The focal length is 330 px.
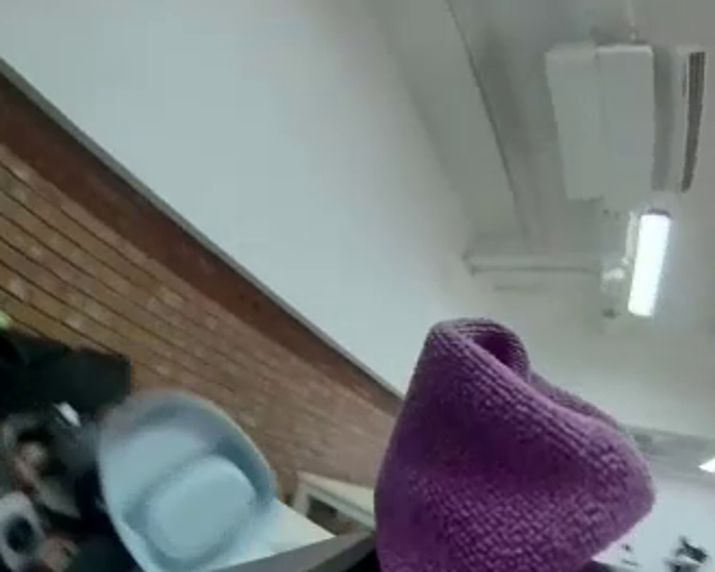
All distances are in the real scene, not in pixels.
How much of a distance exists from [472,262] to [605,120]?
59.42 inches

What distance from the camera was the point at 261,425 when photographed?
1.455m

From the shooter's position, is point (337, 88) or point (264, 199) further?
point (337, 88)

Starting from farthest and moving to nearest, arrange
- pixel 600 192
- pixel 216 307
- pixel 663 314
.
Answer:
pixel 663 314 → pixel 600 192 → pixel 216 307

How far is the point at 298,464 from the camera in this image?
61.95 inches

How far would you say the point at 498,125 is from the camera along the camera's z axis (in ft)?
6.882

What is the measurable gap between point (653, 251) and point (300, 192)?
7.198 feet

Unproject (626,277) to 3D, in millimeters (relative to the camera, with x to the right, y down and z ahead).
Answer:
(2086, -183, 2125)

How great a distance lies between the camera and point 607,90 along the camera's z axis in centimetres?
123.9

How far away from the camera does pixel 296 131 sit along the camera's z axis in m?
1.497

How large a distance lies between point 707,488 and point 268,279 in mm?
7537

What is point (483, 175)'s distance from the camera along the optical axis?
7.703 feet

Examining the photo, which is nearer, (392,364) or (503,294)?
(392,364)

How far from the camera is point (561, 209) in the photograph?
7.789ft

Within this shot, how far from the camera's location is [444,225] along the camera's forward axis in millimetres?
2425

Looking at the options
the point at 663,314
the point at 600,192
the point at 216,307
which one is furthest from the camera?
the point at 663,314

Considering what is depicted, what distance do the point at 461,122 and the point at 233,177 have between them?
5.039ft

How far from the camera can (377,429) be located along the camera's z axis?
2.035m

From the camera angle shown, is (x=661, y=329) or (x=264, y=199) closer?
(x=264, y=199)

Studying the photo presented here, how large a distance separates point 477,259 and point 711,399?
2933 millimetres

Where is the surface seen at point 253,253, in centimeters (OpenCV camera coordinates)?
(-41.5, -13.7, 135.0)

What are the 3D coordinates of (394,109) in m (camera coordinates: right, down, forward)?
(0.193, -1.075, 1.983)

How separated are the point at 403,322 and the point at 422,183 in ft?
3.094
